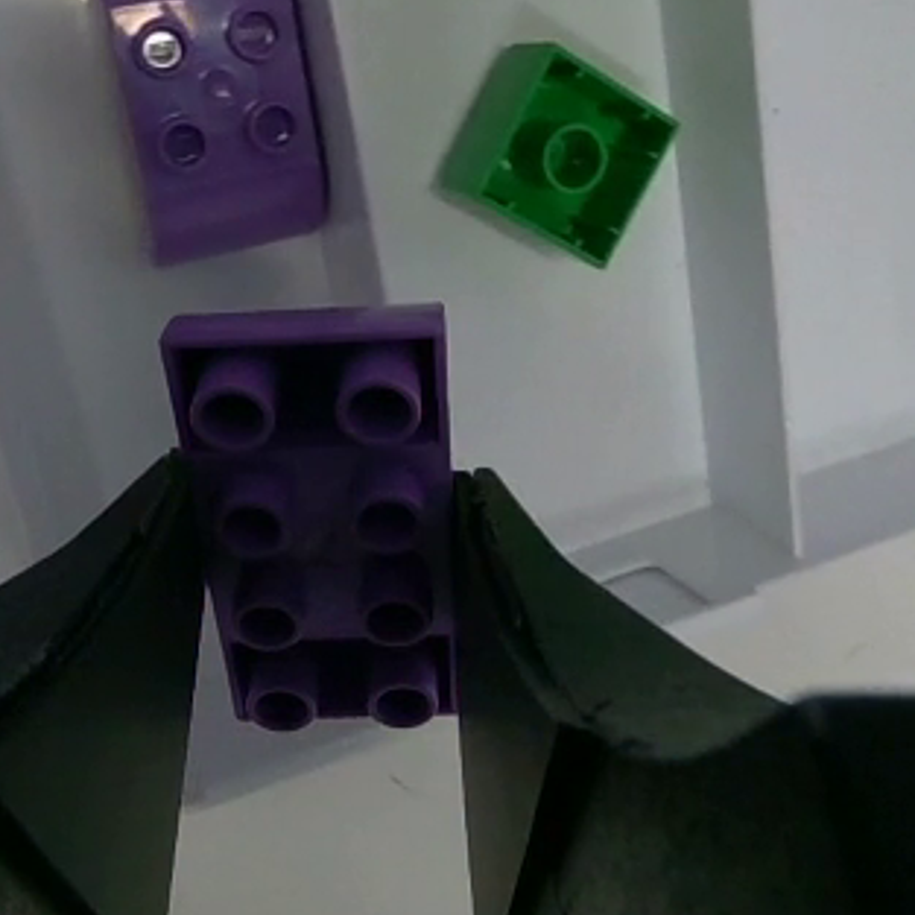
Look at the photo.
Should a person facing the camera turn left to look at the purple brick located at column 311, row 410?
no
Which thirds line could the purple brick located at column 311, row 410 reach without crossing the centre of the frame: left or right?
left
Which statement about distance from the camera is false: the square green lego located at column 559, row 150 is nearer or the purple brick located at column 311, row 410 is nearer?
the square green lego is nearer
